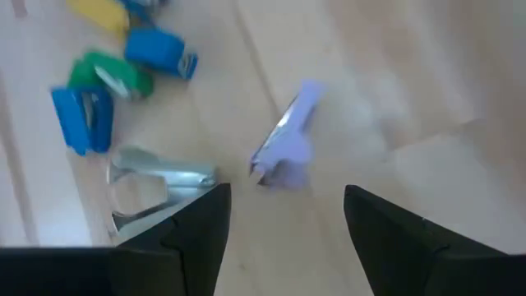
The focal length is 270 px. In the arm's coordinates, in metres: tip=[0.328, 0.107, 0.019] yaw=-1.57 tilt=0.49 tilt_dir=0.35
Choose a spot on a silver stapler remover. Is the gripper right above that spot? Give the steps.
Silver stapler remover: pixel (185, 176)
Going straight down, the gripper lands at: (295, 190)
Offset right in the image ≈ -0.054 m
Offset up in the image ≈ 0.008 m
Image right, in the arm's axes = (cos(yaw), sin(yaw)) = (cos(-1.57), sin(-1.57)) = (0.001, -1.000)
Image up, in the arm's axes = (-sin(yaw), cos(yaw)) = (1.000, 0.001)
Move = offset right × image right + offset up × image up = -0.054 × (0.001, -1.000) + 0.008 × (1.000, 0.001) = (0.008, 0.054) m
Goal = tip + move = (0.328, 0.107) + (0.008, 0.054) = (0.336, 0.161) m
Length of the move = √(0.008² + 0.054²) = 0.055 m
Lined up (within 0.02 m)? 0.055 ≥ 0.02, so no
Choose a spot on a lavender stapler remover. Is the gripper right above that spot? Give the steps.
Lavender stapler remover: pixel (286, 147)
Going straight down, the gripper lands at: (295, 190)
Offset right in the image ≈ 0.000 m
Offset up in the image ≈ 0.019 m
Image right, in the arm's axes = (cos(yaw), sin(yaw)) = (cos(-1.57), sin(-1.57)) = (0.001, -1.000)
Image up, in the arm's axes = (-sin(yaw), cos(yaw)) = (1.000, 0.001)
Move = offset right × image right + offset up × image up = 0.000 × (0.001, -1.000) + 0.019 × (1.000, 0.001) = (0.019, 0.000) m
Goal = tip + move = (0.328, 0.107) + (0.019, 0.000) = (0.347, 0.107) m
Length of the move = √(0.019² + 0.000²) = 0.019 m
Lined up (within 0.02 m)? 0.019 < 0.02, so yes
